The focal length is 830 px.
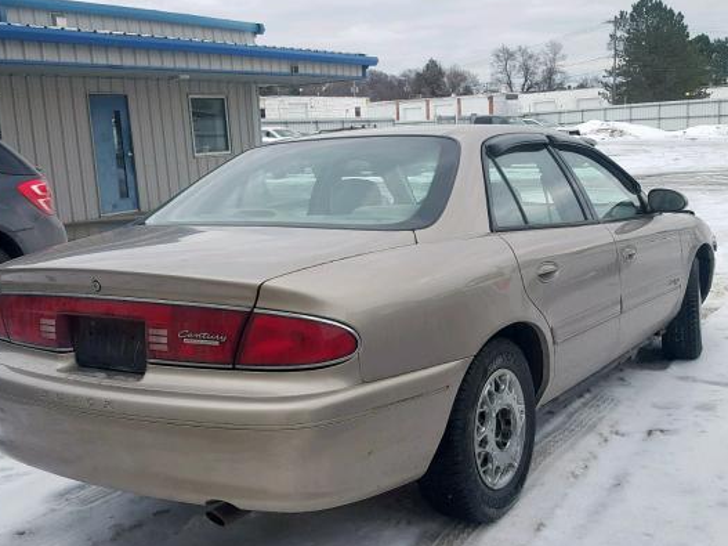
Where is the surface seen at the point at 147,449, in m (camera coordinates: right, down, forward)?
(-0.66, 0.54, 2.52)

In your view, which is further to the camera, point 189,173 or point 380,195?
point 189,173

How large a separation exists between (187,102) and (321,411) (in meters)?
13.9

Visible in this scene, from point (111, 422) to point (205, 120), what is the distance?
13969 mm

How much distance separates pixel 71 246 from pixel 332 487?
1.48 meters

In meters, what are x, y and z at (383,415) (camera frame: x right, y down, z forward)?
(0.06, 0.44, 2.55)

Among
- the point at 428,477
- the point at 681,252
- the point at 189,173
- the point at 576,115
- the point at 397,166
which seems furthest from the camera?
the point at 576,115

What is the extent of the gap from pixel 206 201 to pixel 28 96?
10585mm

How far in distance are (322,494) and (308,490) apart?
0.17 feet

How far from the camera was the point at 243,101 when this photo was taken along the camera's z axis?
1667 cm

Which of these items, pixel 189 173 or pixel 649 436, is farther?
pixel 189 173

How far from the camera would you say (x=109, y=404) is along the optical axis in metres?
2.57

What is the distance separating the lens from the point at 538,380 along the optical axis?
354cm

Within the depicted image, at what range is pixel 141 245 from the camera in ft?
9.90

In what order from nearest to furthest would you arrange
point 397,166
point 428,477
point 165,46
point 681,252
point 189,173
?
1. point 428,477
2. point 397,166
3. point 681,252
4. point 165,46
5. point 189,173

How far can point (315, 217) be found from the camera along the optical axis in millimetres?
3362

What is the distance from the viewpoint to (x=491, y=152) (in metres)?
3.63

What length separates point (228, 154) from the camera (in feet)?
53.3

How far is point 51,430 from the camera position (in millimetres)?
2743

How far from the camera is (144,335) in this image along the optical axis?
2.61 m

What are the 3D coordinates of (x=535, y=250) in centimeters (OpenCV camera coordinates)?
(71, -9, 345)

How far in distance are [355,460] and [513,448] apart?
0.99 metres

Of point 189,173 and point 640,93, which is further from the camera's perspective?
point 640,93
